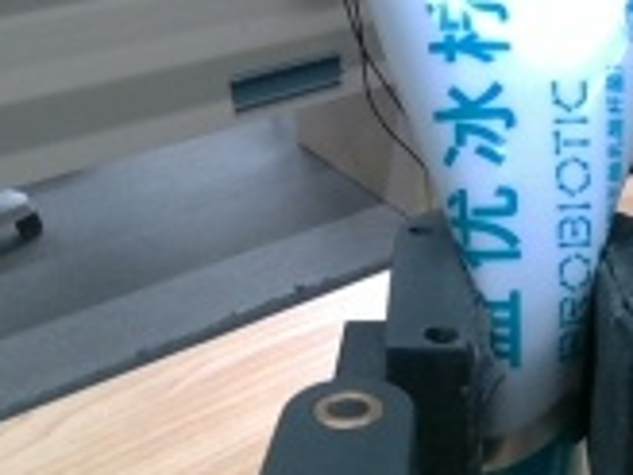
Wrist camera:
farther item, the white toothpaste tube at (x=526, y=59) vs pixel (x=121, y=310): pixel (x=121, y=310)
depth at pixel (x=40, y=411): 0.43m
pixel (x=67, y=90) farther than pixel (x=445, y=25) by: 1.24m
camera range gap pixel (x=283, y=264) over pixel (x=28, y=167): 0.31m
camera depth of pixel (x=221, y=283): 1.64m
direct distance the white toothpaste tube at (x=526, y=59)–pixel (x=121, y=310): 1.57m
